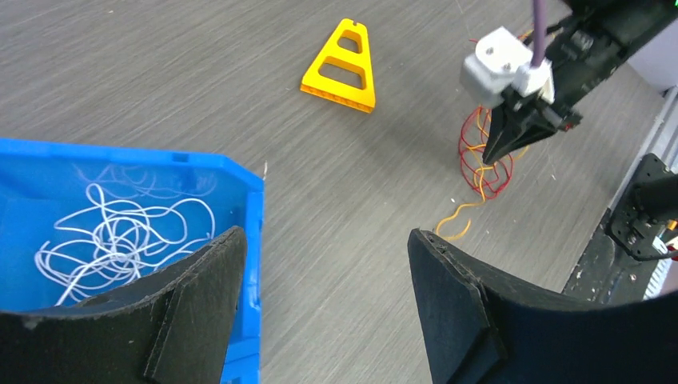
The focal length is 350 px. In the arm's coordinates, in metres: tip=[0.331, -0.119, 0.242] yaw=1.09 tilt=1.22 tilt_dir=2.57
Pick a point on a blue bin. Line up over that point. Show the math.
Blue bin: at (48, 170)
Going straight down, the gripper lands at: (279, 281)
Gap right in the image ~ -0.186 m
Gap up in the image ~ 0.069 m
Image right, in the arm's axes = (cos(yaw), sin(yaw)) = (cos(1.09), sin(1.09)) = (0.462, 0.887)
Image up, in the arm's axes = (-sin(yaw), cos(yaw)) = (-0.887, 0.462)
Move = gap right * image right + gap up * image up = -0.186 * (0.462, 0.887) + 0.069 * (-0.887, 0.462) = (-0.147, -0.133) m
New position = tip + move = (0.331, -0.119) + (-0.147, -0.133) = (0.184, -0.252) m
Length of the move = sqrt((-0.147)**2 + (-0.133)**2) = 0.198 m
Lined up before the move (within 0.02 m)? 0.198 >= 0.02, so no
